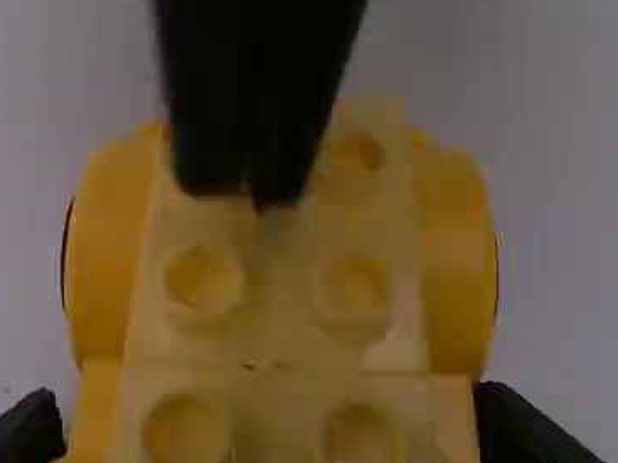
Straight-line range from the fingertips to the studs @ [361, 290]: 0.038 metres.
